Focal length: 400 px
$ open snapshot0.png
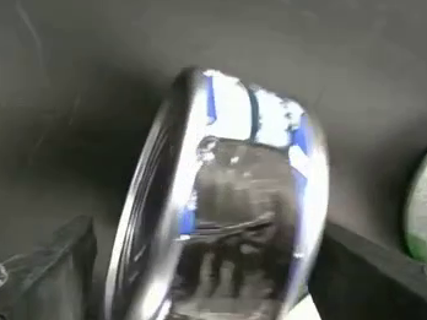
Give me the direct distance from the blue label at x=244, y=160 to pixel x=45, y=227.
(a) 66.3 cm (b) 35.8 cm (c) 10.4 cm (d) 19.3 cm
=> (c) 10.4 cm
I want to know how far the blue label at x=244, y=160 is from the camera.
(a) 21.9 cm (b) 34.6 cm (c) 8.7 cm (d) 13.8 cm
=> (c) 8.7 cm
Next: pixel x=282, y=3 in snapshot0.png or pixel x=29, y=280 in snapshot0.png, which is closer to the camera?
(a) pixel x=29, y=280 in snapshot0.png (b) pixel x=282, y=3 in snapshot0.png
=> (a) pixel x=29, y=280 in snapshot0.png
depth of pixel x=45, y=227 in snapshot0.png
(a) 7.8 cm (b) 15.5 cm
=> (b) 15.5 cm
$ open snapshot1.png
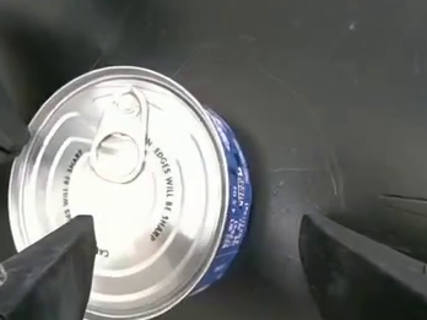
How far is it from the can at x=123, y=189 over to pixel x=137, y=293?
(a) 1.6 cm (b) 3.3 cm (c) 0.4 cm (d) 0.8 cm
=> (b) 3.3 cm
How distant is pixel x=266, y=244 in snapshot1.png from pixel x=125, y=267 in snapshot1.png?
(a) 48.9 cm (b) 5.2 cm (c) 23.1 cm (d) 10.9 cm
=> (b) 5.2 cm
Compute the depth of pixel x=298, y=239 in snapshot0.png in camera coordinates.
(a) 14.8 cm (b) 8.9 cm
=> (b) 8.9 cm
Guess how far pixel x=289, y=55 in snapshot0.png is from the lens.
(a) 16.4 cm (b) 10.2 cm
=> (a) 16.4 cm
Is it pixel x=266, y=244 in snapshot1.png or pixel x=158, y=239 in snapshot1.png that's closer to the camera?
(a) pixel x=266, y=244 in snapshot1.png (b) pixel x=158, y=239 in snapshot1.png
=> (b) pixel x=158, y=239 in snapshot1.png
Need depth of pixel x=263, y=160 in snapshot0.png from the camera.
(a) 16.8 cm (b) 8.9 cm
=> (b) 8.9 cm
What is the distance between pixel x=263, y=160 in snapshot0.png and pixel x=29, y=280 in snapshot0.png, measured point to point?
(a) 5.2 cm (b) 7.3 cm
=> (a) 5.2 cm
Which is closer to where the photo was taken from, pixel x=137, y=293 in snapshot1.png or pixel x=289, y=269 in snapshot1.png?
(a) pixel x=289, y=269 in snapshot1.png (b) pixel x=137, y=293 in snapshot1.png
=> (b) pixel x=137, y=293 in snapshot1.png
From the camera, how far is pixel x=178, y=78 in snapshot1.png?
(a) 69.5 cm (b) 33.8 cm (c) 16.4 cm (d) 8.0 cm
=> (c) 16.4 cm
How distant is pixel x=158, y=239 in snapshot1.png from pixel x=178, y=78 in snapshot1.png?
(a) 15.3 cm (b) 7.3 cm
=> (b) 7.3 cm
